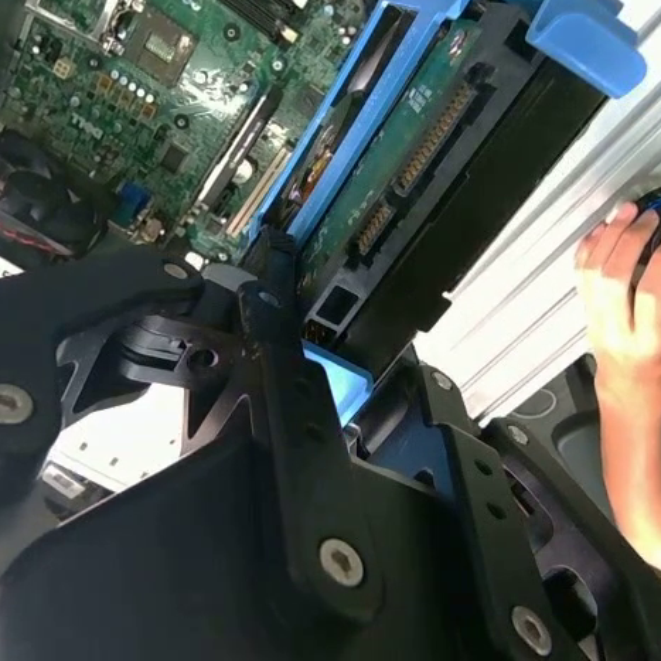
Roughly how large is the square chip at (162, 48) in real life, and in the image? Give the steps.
Physical size: about 4.3 cm
Edge pixels: (132, 31), (187, 62)
Size in the image = sqrt((187 - 132)^2 + (62 - 31)^2) = 63 px
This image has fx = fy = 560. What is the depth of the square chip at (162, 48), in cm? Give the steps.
Depth = focal length * physical size / size in the image = 560 * 4.3 / 63 = 38.2 cm
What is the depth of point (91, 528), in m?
0.062
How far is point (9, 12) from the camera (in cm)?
38.2
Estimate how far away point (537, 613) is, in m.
0.071
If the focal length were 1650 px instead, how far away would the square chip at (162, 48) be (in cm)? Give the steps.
Depth = focal length * physical size / size in the image = 1650 * 4.3 / 63 = 112.6 cm
